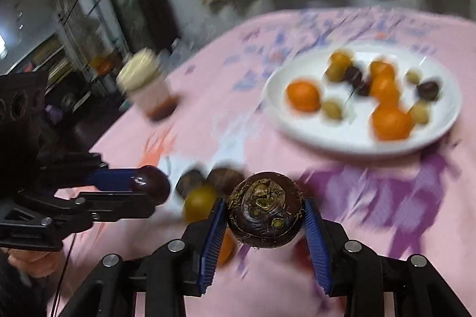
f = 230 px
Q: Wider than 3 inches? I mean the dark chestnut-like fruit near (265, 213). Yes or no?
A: no
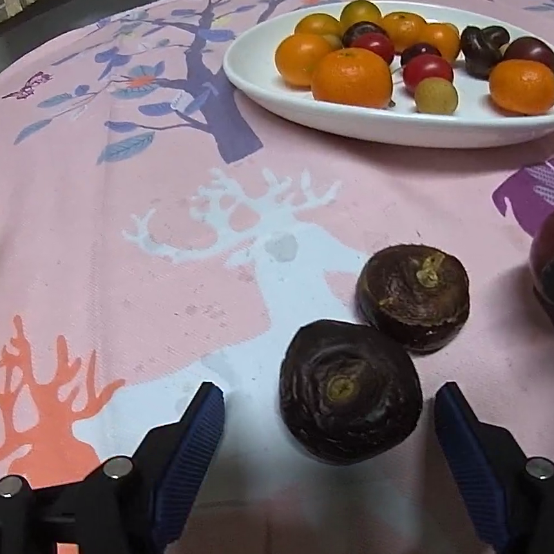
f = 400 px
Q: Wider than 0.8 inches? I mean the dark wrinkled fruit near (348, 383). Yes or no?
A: yes
